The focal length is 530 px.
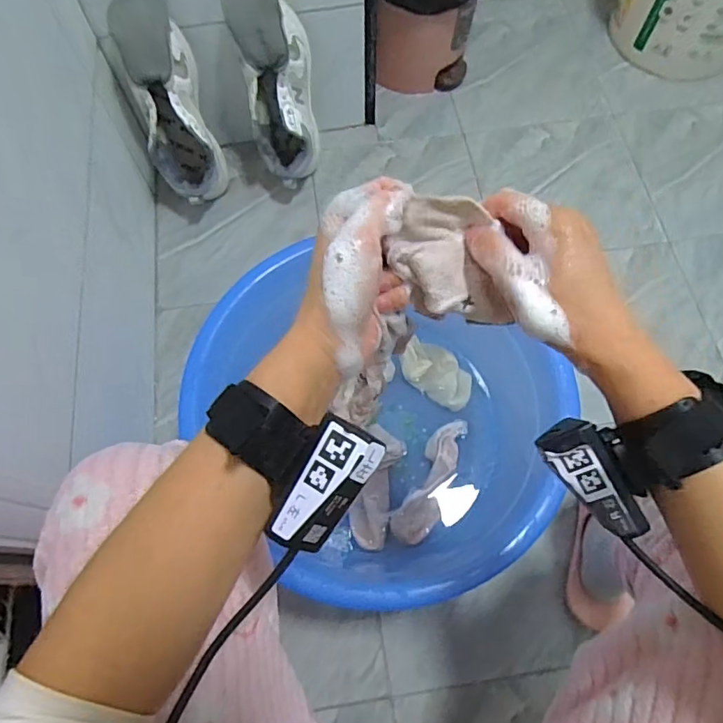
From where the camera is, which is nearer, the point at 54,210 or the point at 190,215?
the point at 54,210

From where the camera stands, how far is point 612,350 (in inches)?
11.04

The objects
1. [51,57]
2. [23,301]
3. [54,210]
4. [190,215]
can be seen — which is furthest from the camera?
[190,215]

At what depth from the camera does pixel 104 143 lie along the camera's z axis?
30.55 inches

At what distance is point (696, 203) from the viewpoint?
3.221 ft

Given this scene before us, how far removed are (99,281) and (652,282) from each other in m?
0.876

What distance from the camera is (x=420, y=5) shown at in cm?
92.4

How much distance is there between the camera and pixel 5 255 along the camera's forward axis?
1.558 feet

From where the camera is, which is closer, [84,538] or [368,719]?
[84,538]

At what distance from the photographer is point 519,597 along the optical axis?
27.66 inches

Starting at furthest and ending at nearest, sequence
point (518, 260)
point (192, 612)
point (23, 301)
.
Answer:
point (23, 301), point (518, 260), point (192, 612)

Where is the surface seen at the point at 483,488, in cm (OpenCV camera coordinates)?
(17.0, 17.7, 73.6)

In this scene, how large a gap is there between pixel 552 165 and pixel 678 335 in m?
0.397

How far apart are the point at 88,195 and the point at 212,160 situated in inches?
9.77

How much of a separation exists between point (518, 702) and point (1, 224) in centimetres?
77.5

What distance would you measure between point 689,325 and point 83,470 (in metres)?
0.918

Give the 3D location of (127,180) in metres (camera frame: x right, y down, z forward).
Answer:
(-0.379, -0.292, 0.849)

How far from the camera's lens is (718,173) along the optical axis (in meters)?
1.011

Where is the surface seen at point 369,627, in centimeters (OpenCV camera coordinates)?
(1.1, 35.4, 70.1)

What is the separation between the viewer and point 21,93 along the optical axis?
542mm

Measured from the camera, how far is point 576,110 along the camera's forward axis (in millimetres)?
1087

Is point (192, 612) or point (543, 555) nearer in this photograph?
point (192, 612)

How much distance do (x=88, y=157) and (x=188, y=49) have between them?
25.9 centimetres
